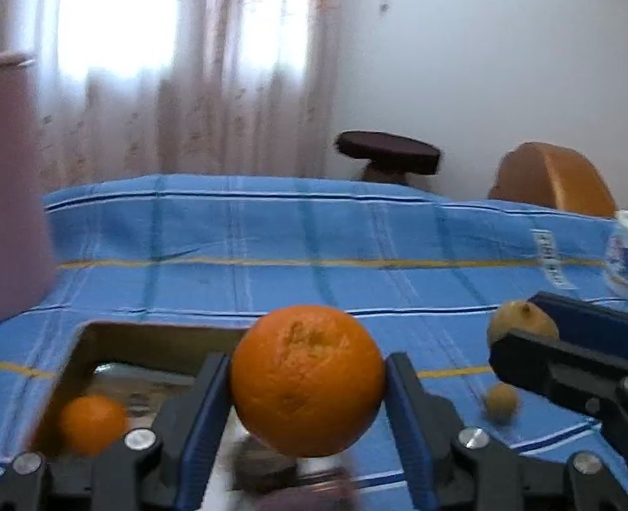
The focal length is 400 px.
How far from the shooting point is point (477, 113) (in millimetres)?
2271

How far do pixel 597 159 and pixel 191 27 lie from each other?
244.9cm

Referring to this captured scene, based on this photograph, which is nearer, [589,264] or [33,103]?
[33,103]

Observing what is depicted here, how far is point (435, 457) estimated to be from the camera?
7.1cm

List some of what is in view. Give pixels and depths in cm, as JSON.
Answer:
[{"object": "open gold tin box", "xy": [137, 338], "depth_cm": 22.2}, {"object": "small brown fruit", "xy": [502, 401], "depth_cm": 22.9}, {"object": "blue checked tablecloth", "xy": [319, 241], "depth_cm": 40.9}]

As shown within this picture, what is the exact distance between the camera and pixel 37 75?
0.73 m

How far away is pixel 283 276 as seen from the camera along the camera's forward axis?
0.37 meters

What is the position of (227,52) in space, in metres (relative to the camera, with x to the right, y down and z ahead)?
(-0.339, -0.808, 1.411)

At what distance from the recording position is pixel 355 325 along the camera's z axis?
0.12 meters

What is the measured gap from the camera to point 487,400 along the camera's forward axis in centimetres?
23.4

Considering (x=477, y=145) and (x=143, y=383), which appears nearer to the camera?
(x=143, y=383)

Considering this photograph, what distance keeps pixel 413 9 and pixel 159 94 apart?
1.81m

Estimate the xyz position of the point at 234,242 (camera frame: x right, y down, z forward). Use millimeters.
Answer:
(-79, -13, 390)

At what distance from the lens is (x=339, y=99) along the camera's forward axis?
2524 mm

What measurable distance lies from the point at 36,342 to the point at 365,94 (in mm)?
2551

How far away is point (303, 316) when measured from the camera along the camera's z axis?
112 mm

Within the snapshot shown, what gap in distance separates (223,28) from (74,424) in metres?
1.52

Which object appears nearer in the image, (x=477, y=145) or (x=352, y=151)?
(x=352, y=151)
